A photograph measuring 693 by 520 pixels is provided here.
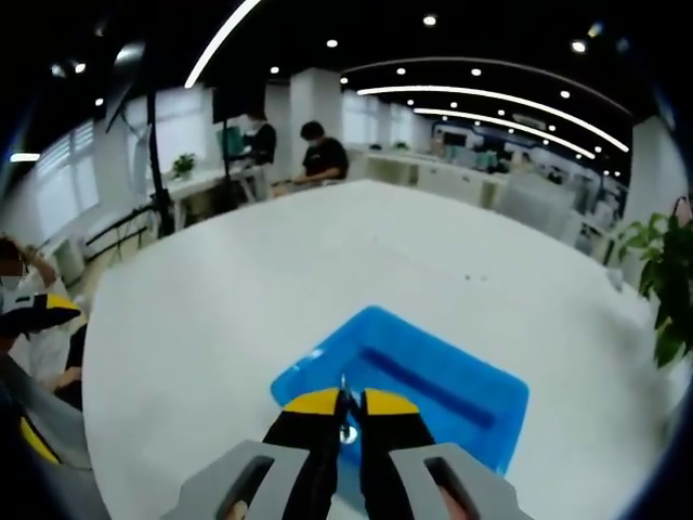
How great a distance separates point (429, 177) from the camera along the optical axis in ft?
7.50

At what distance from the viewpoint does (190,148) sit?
2704mm

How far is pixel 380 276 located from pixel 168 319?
33.7 cm

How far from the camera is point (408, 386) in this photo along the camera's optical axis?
0.638 ft

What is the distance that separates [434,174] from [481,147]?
289.3 centimetres

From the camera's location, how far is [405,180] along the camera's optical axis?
3.38 m

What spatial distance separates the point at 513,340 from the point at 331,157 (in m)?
1.96

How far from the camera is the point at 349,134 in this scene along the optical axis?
14.499 ft

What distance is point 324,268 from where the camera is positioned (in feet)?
1.23

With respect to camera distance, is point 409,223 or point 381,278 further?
point 409,223

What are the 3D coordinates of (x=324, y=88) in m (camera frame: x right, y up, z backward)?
(-0.399, 2.976, -2.738)

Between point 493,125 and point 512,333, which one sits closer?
point 512,333

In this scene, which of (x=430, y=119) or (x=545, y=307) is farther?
(x=430, y=119)

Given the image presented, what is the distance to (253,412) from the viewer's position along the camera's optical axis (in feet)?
0.56

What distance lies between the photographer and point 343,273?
362mm

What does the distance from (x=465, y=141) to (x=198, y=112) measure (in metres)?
5.00

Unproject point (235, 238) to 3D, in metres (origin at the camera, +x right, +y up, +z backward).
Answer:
(-0.263, 0.084, -0.481)
